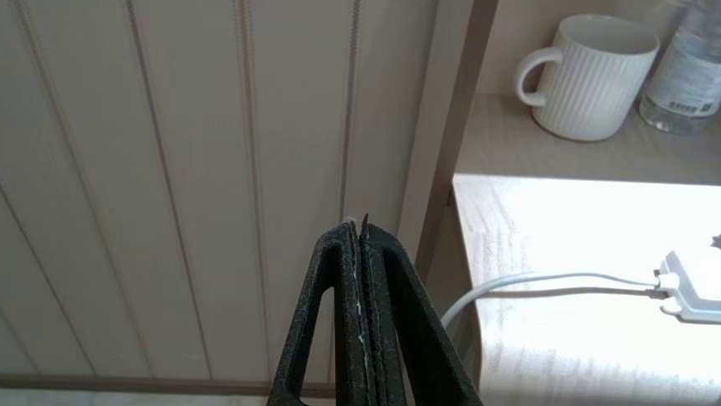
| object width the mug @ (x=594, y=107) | 4.3 in |
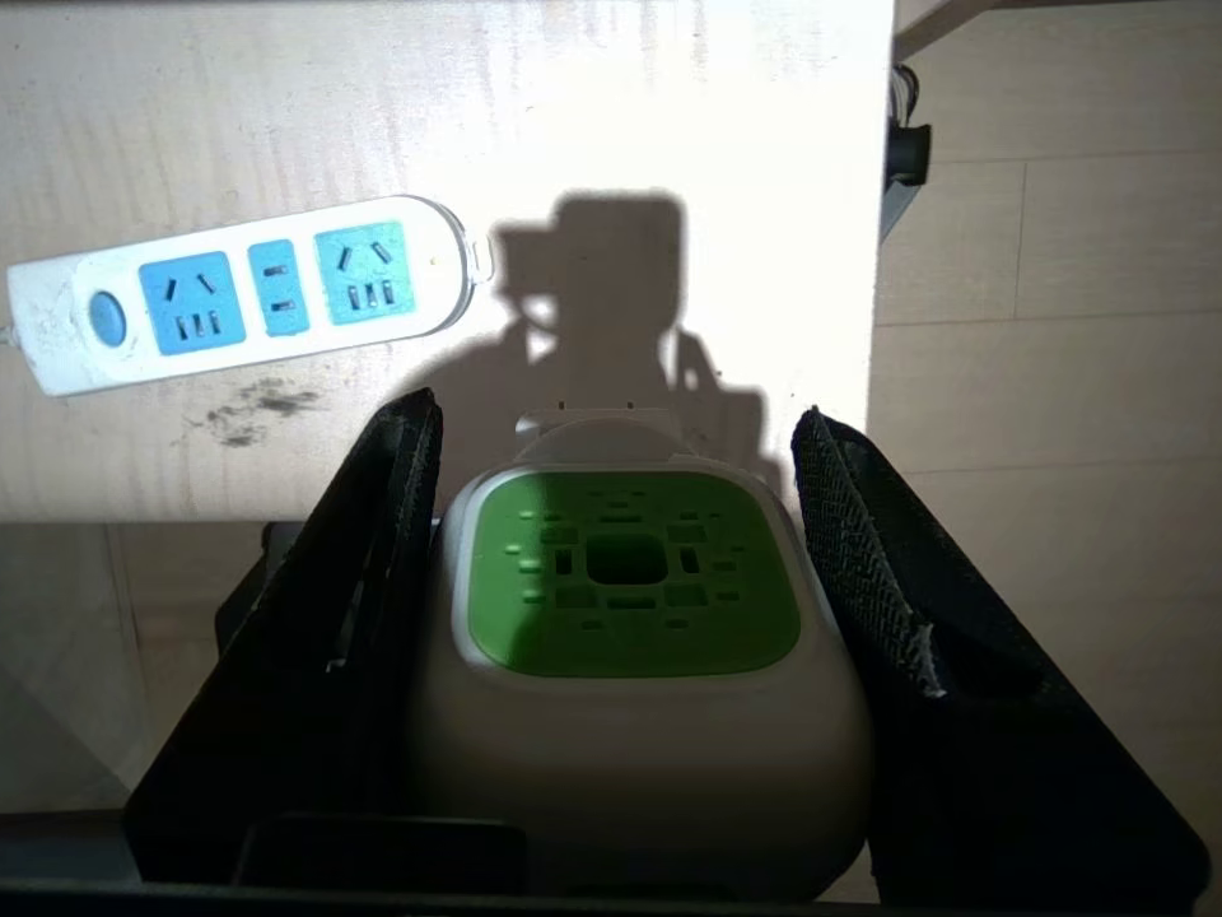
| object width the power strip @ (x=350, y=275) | 2.1 in |
